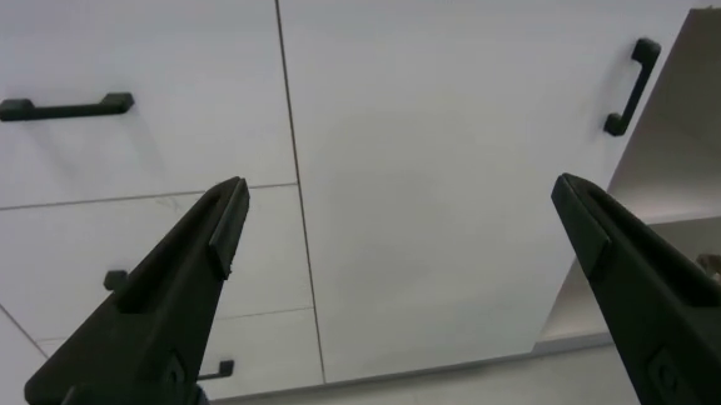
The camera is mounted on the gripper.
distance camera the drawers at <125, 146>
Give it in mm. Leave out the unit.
408
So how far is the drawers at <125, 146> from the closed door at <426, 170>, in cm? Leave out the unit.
30.8
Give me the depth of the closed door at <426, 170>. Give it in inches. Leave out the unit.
18.3
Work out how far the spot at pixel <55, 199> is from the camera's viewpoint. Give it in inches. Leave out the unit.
17.1
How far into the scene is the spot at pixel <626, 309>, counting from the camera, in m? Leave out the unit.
0.091
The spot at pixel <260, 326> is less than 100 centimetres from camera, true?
yep
